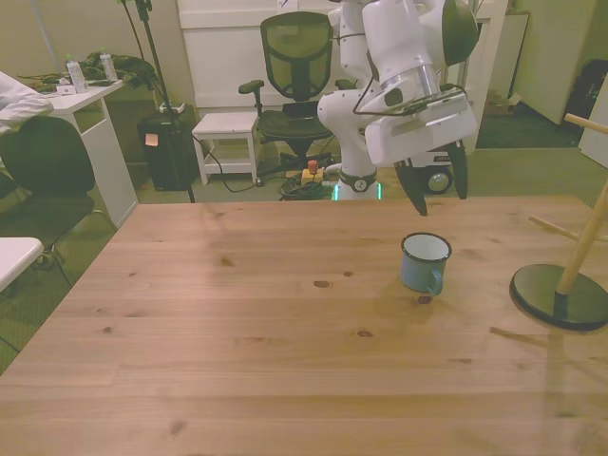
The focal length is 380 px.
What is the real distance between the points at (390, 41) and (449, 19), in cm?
12.6
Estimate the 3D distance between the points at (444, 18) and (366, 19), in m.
0.135
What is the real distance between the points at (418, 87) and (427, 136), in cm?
7.8
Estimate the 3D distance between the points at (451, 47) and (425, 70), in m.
0.098
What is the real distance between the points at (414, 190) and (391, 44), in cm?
22.7
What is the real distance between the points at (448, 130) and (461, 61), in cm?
13.6
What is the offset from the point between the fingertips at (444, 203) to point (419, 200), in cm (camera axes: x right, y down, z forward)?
-5.0, -0.3, -2.6
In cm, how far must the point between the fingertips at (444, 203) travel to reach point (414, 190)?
6.9
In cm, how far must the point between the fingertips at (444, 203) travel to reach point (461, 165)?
7.0
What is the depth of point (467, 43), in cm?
62.0
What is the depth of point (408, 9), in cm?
56.5
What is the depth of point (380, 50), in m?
0.584
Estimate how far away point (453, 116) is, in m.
0.623
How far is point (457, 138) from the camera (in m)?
0.635
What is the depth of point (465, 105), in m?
0.631
